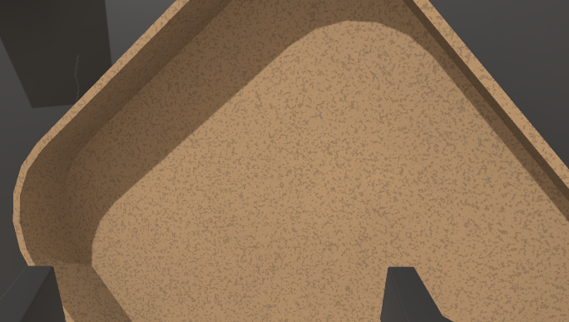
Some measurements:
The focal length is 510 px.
The spot at (81, 269) — depth?

20.7 cm

I want to know how far the tray at (308, 185) is from the camera.

18.5 cm

i need the depth for the spot at (136, 158)

20.2 cm

hey which is further back, the spot at (157, 190) or the spot at (501, 242)

the spot at (157, 190)

If I drew a straight line from the tray at (308, 185) to the spot at (296, 17), how long would it be?

6.0 cm

Work out how far the spot at (419, 245) is from the camera's viewpoint.

17.8 cm

how about the spot at (179, 130), is it farther than 29 cm from the camera
Return a boolean.

false

